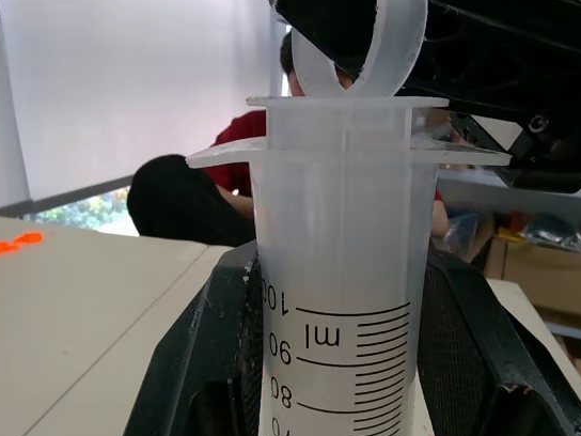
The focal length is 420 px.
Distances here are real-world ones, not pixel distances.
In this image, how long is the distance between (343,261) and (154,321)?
0.344 metres

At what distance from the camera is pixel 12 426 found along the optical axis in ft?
0.855

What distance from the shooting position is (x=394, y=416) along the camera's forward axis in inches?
3.38

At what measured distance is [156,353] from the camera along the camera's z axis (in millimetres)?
65

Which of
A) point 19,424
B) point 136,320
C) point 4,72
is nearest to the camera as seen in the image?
point 19,424

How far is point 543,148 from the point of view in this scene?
10.6 centimetres

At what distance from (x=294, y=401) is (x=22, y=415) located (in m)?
0.270

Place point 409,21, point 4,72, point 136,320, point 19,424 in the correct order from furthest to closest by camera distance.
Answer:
1. point 4,72
2. point 136,320
3. point 19,424
4. point 409,21

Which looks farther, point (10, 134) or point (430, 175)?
point (10, 134)

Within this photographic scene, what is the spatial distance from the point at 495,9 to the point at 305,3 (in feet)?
0.116

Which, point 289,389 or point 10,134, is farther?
point 10,134

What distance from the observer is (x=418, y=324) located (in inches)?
3.36

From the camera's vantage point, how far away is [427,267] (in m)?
0.085

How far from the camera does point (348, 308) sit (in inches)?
3.02

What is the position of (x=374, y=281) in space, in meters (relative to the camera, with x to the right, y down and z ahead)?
(0.015, 0.012, 0.076)

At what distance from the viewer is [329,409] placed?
82mm

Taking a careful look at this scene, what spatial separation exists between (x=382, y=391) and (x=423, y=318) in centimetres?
1.7

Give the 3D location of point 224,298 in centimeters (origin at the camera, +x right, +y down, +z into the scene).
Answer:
(-1.1, 1.4, 7.4)

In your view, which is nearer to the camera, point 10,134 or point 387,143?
point 387,143

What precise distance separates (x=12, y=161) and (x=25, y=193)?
6.4 cm

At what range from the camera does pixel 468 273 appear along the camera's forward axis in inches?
3.09

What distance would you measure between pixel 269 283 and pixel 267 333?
0.037ft

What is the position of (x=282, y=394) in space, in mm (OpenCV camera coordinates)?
(-2, 37, 86)
